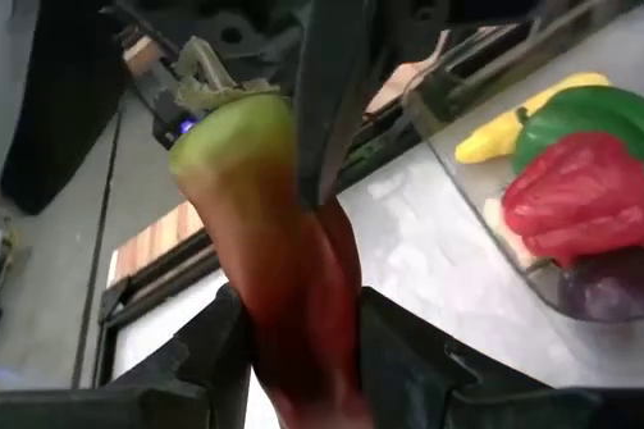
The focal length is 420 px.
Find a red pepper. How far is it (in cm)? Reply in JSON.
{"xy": [574, 200], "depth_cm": 23.2}
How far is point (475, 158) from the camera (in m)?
0.39
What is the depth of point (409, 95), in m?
0.46
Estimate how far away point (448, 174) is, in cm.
40.7
